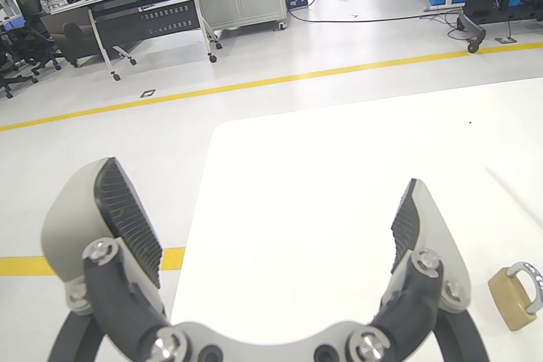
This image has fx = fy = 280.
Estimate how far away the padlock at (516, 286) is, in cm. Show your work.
Actual size: about 4.4 cm
Edge pixels: (507, 267), (533, 320)
Size in pixels = sqrt((533 - 507)^2 + (320 - 267)^2) = 59 px
Distance = focal length * actual size / size in pixels = 280 * 4.4 / 59 = 20.9 cm
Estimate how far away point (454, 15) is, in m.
2.518
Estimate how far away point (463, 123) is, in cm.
40.5
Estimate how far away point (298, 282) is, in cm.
28.6
